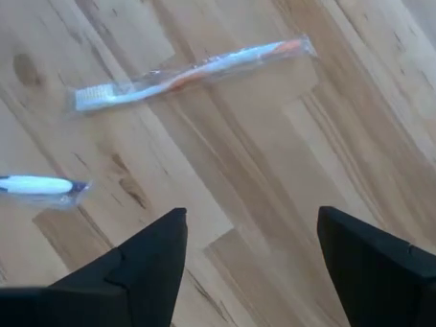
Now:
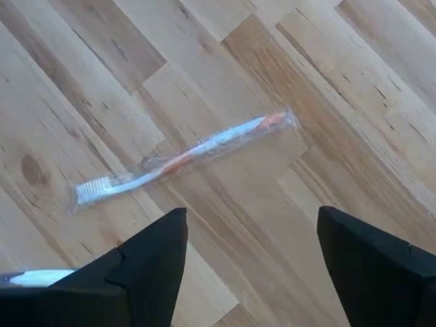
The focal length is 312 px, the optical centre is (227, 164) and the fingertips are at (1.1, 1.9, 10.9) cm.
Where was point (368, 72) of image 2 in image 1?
[387, 14]
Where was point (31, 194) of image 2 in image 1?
[22, 95]
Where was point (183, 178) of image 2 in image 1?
[189, 95]
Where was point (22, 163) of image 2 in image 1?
[15, 61]
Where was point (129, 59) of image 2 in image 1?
out of view
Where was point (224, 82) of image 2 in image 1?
[243, 2]
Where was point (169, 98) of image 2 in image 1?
[183, 12]
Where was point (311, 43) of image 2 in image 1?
out of view
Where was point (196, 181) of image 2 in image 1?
[202, 100]
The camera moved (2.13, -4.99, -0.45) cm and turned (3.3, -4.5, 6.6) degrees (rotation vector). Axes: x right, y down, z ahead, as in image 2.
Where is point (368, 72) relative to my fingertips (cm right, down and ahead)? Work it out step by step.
Same point in image 1: (387, 14)
Lens distortion: small
With the camera's turn undone = (387, 14) rotated by (-3.3, 4.5, -6.6) degrees = (396, 11)
Disparity in y = 11 - 72 = -61 px
Pixels from centre = 11 - 164 = -153 px
Depth = (focal length * move down - pixels from centre * move ahead) / disparity = (312 * (-4.99) - (-153) * (-0.45)) / (-61) = (-1556.88 - 68.85) / (-61) = -1625.73 / (-61) = 26.7 cm
Right of the camera = (x - centre x) * depth / focal length = (368 - 227) * 26.7 / 312 = 12.1 cm
Down from the camera = (y - centre y) * depth / focal length = (72 - 164) * 26.7 / 312 = -7.9 cm
From the fingertips = (right, down, depth) - fingertips = (12.1, -7.9, 26.7) - (1.1, 1.9, 10.9) = (11.0, -9.8, 15.8) cm
Would the fingertips close on that exact spot? no
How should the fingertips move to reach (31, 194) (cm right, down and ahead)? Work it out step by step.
Same point in image 1: (22, 95)
Lens distortion: small
With the camera's turn undone = (22, 95) rotated by (-3.3, 4.5, -6.6) degrees = (52, 138)
Disparity in y = 138 - 194 = -56 px
Pixels from centre = 138 - 164 = -26 px
Depth = (focal length * move down - pixels from centre * move ahead) / disparity = (312 * (-4.99) - (-26) * (-0.45)) / (-56) = (-1556.88 - 11.7) / (-56) = -1568.58 / (-56) = 28.0 cm
Right of the camera: about -17.9 cm
Down from the camera: about 2.7 cm
From the fingertips = (right, down, depth) - fingertips = (-17.9, 2.7, 28.0) - (1.1, 1.9, 10.9) = (-19.0, 0.8, 17.1) cm
Would the fingertips close on that exact spot? no
